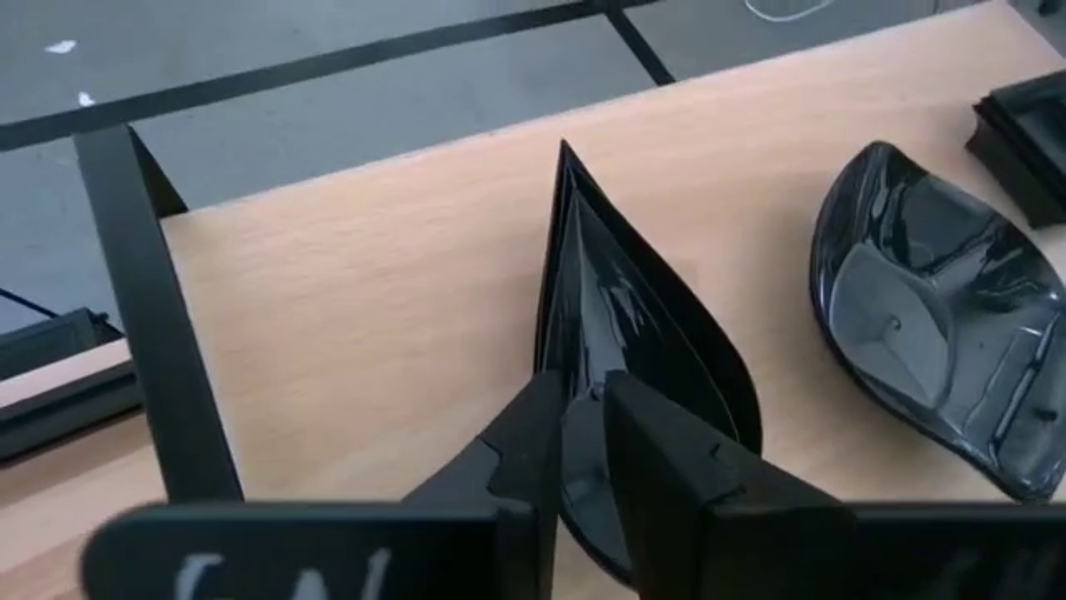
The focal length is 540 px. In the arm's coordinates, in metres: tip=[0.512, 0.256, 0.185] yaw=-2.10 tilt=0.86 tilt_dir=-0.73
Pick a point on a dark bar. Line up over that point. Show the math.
Dark bar: at (135, 199)
Going straight down, the gripper lands at: (546, 441)
Error right in the picture ≈ -0.104 m
Error up in the picture ≈ 0.048 m
Picture right, in the arm's axes = (cos(yaw), sin(yaw)) = (cos(-2.10), sin(-2.10)) = (-0.505, -0.863)
Picture up, in the arm's axes = (-sin(yaw), cos(yaw)) = (0.863, -0.505)
Move = error right × picture right + error up × picture up = -0.104 × (-0.505, -0.863) + 0.048 × (0.863, -0.505) = (0.094, 0.066) m
New position = tip + move = (0.512, 0.256) + (0.094, 0.066) = (0.606, 0.322) m
Distance to move = √(0.094² + 0.066²) = 0.115 m
Lined up before the move (within 0.02 m)? 0.115 ≥ 0.02, so no
